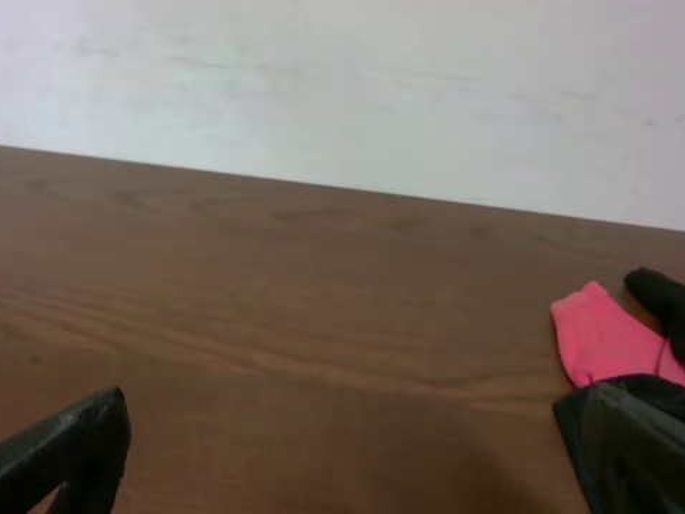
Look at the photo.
**What distance is the surface at 140,267 from the camera at?**
Approximately 43.2 cm

**What is the distance between the camera and the surface at 368,233?**
Approximately 51.8 cm

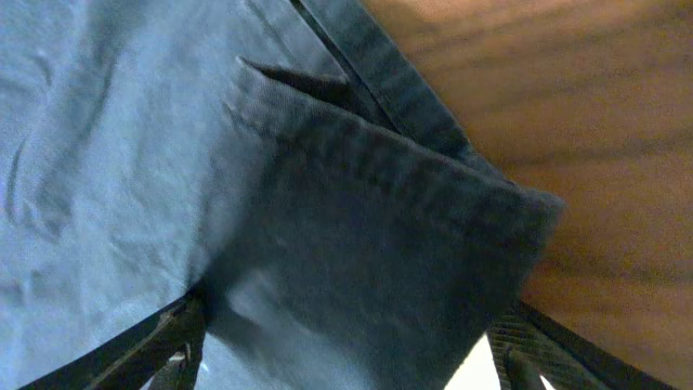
**What distance is the surface at 645,288 from the camera at?**
Approximately 8.2 cm

**What is the distance between the camera and the surface at 358,352?**
Approximately 10.0 cm

